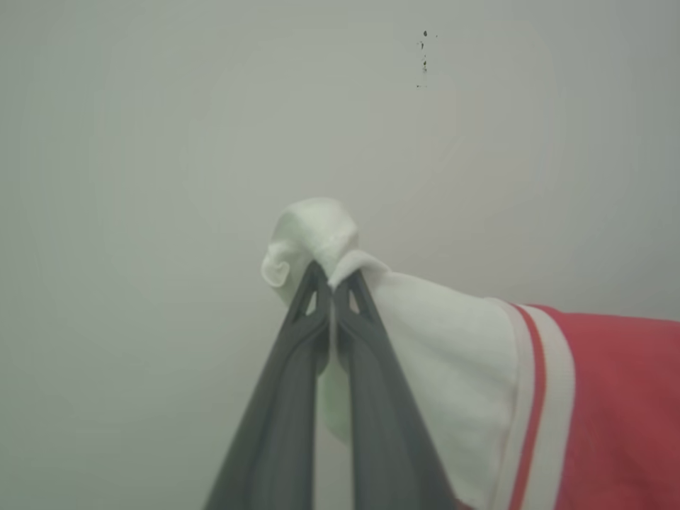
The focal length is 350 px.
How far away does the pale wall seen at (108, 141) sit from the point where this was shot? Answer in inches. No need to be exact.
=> 12 in
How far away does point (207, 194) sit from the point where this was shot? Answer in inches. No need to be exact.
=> 13 in
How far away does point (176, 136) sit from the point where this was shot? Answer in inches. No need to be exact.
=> 12 in
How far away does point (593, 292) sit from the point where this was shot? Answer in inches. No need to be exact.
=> 15 in
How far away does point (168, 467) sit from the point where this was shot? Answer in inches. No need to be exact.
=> 15 in
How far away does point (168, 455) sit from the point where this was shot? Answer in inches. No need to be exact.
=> 15 in
